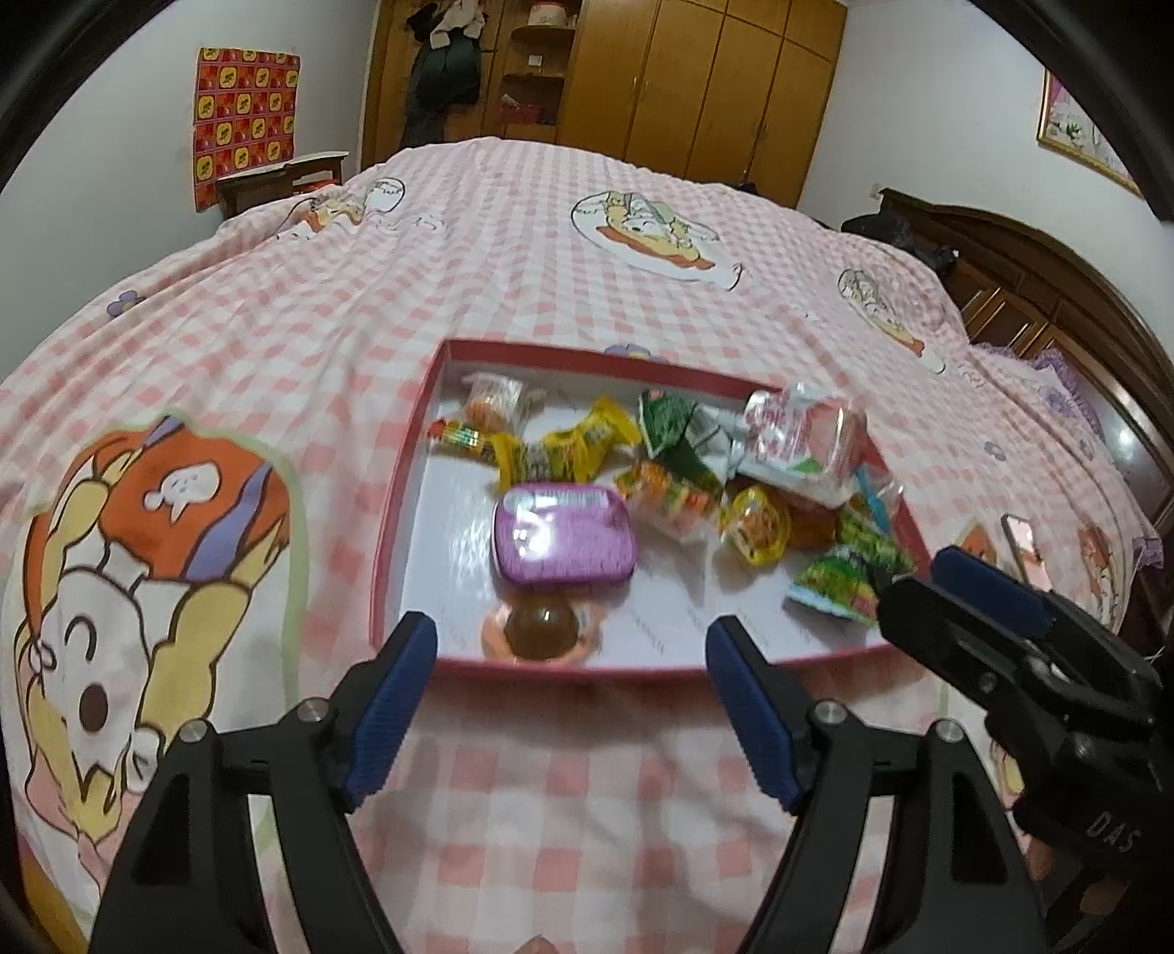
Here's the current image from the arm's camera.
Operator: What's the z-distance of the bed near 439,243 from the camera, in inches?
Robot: 17.0 in.
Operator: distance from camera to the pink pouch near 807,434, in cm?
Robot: 20.9 cm.
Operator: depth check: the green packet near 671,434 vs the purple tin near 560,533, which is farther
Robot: The green packet.
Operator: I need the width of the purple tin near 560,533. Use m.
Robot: 0.059 m.
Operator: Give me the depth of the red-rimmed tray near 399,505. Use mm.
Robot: 170 mm.
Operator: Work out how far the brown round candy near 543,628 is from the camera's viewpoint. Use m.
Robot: 0.160 m.
